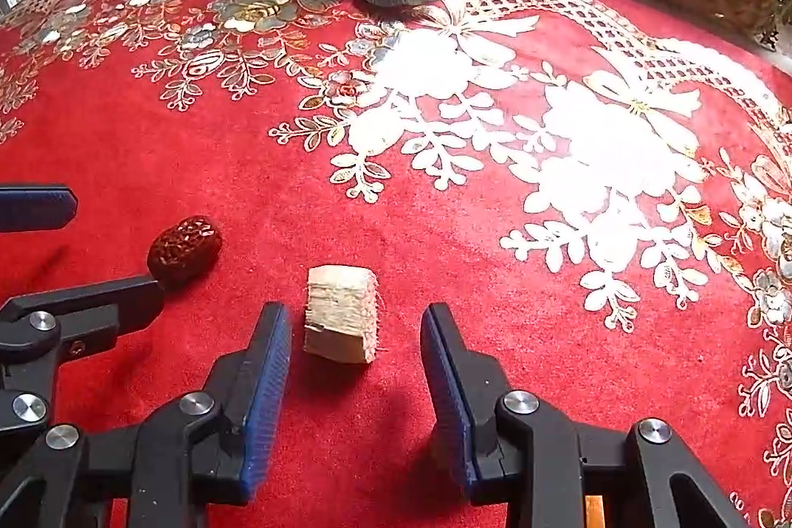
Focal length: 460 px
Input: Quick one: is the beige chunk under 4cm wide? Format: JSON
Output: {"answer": true}
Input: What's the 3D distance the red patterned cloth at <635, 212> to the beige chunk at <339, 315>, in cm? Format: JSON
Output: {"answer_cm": 13.0}
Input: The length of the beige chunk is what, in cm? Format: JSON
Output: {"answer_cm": 2.8}
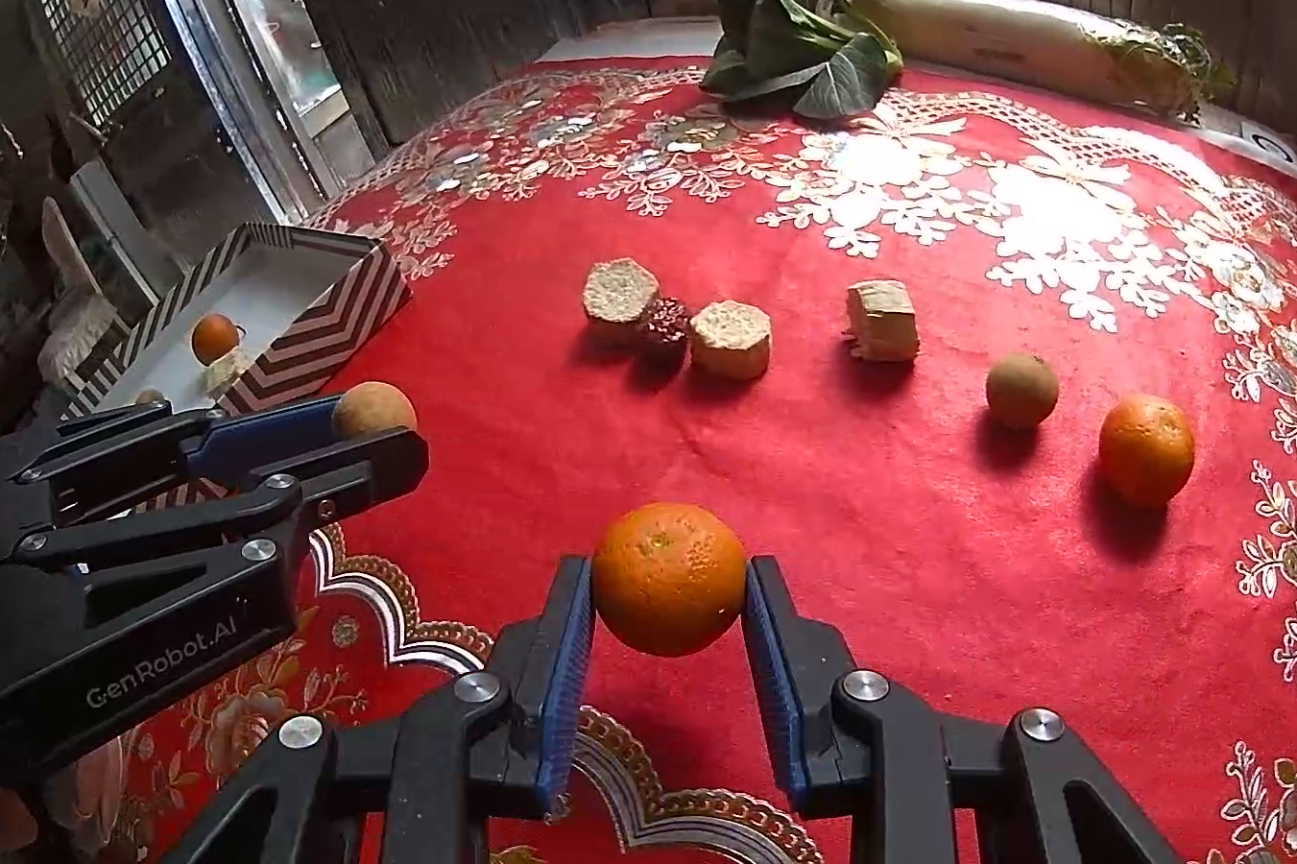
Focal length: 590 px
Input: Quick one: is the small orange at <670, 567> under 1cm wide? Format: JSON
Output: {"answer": false}
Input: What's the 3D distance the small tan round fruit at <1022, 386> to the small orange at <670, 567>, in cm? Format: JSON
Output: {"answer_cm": 12.5}
